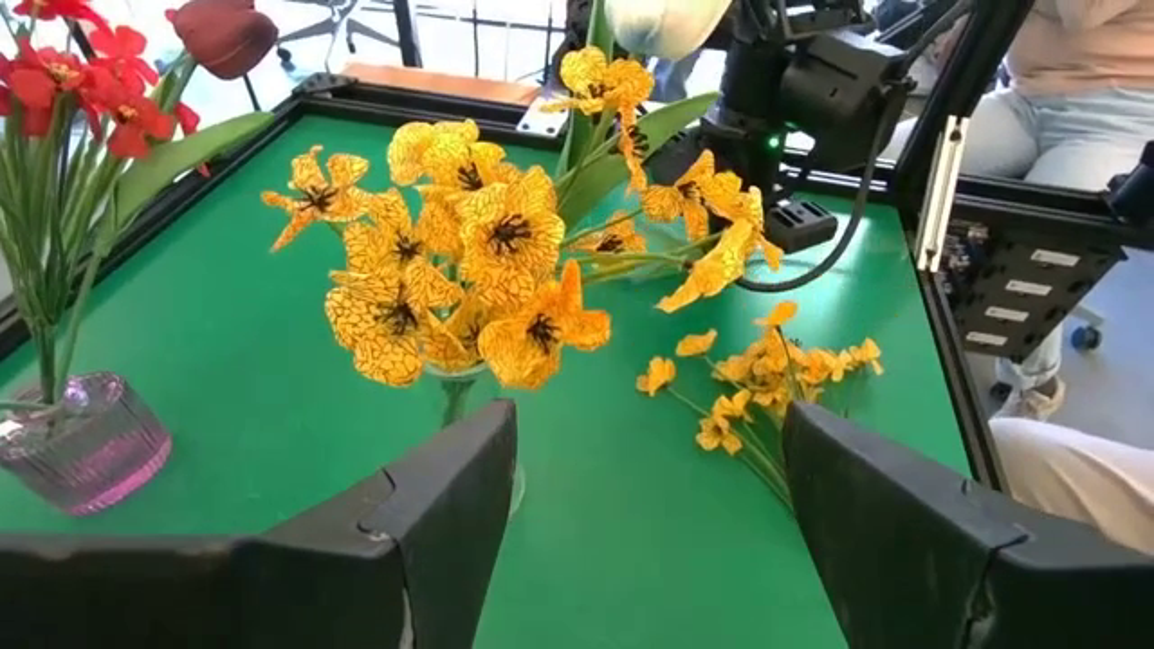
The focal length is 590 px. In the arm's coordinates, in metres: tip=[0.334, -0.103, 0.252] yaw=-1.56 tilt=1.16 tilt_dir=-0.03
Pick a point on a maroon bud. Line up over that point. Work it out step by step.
Maroon bud: at (226, 33)
Where the gripper would land: below the image
Gap right in the image: about -0.187 m
Gap up in the image: about 0.247 m
Image right, in the arm's axes = (cos(yaw), sin(yaw)) = (cos(-1.56), sin(-1.56)) = (0.011, -1.000)
Image up, in the arm's axes = (-sin(yaw), cos(yaw)) = (1.000, 0.011)
Move = gap right * image right + gap up * image up = -0.187 * (0.011, -1.000) + 0.247 * (1.000, 0.011) = (0.245, 0.190) m
Goal = tip + move = (0.334, -0.103) + (0.245, 0.190) = (0.579, 0.087) m
Length of the move = sqrt(0.245^2 + 0.190^2) = 0.310 m
Lined up to begin with (within 0.02 m)? 0.310 >= 0.02, so no
